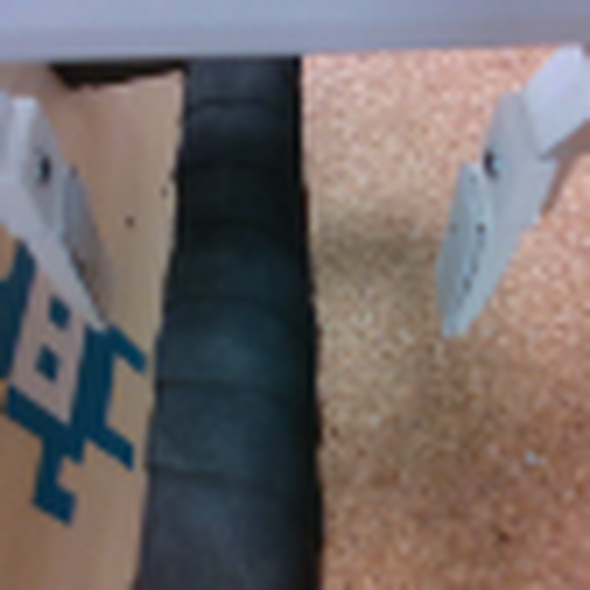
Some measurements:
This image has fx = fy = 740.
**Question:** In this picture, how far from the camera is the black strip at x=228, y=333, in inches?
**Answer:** 5.3in

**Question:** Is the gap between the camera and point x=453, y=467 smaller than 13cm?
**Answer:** no

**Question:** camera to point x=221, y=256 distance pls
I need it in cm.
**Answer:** 14.5cm

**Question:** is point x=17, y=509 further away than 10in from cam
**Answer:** no

